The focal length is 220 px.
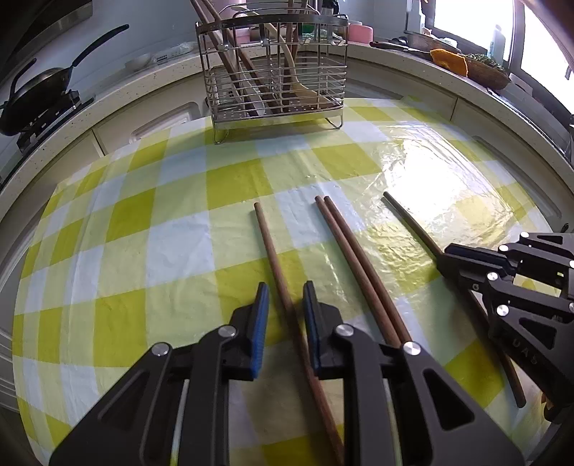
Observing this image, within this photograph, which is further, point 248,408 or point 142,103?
point 142,103

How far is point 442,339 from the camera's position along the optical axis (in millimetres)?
106

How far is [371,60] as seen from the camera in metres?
0.373

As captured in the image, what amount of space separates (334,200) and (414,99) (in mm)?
437

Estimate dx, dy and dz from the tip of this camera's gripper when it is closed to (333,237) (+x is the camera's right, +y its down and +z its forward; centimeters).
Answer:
(3.4, -3.4, 2.6)

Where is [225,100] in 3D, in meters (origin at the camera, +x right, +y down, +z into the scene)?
(-0.069, -0.154, 0.210)

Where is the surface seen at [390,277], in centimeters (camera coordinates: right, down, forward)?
(7.0, 2.8, 13.5)

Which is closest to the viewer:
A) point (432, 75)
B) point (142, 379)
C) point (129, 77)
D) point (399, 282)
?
point (142, 379)

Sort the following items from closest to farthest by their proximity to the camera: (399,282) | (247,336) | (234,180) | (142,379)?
(142,379) → (247,336) → (399,282) → (234,180)

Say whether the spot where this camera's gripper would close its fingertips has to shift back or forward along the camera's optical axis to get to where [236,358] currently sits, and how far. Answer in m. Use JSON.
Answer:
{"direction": "back", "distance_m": 0.061}

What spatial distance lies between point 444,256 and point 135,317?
0.728 ft

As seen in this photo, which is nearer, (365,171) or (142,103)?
(365,171)

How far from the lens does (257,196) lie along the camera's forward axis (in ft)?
0.603

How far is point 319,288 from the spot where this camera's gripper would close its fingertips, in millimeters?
21

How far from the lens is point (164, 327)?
119mm

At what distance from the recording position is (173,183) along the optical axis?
0.663 ft

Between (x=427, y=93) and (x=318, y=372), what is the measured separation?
0.564 metres

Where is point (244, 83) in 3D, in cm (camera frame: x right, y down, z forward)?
(-4.5, -16.7, 19.8)

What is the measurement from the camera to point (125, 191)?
0.663ft

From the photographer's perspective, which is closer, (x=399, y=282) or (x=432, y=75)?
(x=399, y=282)

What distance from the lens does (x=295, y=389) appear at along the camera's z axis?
98 millimetres

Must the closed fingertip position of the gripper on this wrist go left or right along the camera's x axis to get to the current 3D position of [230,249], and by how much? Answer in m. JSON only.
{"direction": "left", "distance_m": 0.039}

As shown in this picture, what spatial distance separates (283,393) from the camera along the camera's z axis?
96 mm

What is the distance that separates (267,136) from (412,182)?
17.2 centimetres

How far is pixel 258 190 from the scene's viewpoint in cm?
18.8

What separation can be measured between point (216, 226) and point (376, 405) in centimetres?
15.5

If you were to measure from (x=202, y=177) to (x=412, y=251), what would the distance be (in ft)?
0.650
